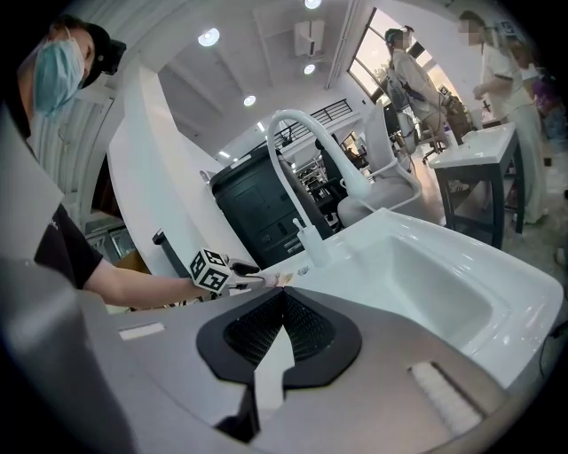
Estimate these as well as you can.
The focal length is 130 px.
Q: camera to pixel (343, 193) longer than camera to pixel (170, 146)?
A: yep
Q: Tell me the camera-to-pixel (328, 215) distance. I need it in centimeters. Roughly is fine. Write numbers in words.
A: one hundred thirty-nine centimetres
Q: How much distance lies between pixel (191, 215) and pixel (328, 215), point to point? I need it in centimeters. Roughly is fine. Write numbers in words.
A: one hundred twenty-four centimetres
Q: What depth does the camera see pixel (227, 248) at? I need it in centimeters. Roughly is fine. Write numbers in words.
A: sixty-one centimetres
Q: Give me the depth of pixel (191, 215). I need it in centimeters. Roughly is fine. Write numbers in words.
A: fifty centimetres
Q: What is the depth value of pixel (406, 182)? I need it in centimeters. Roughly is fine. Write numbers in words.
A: fifty-five centimetres
